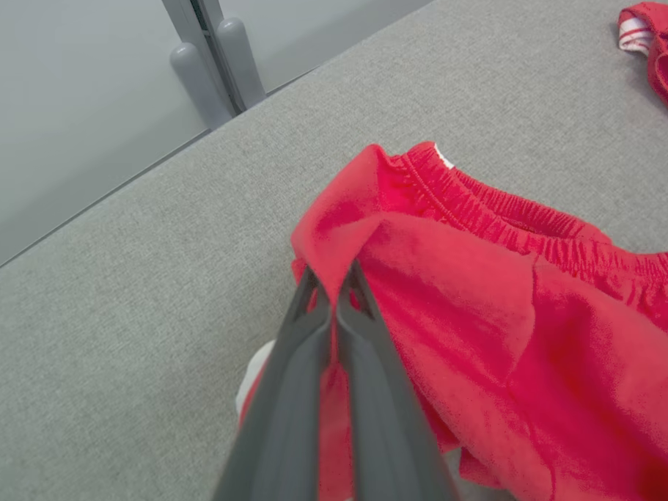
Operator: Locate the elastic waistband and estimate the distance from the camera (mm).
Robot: (534,233), 205 mm
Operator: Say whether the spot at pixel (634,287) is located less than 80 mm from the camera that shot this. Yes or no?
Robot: no
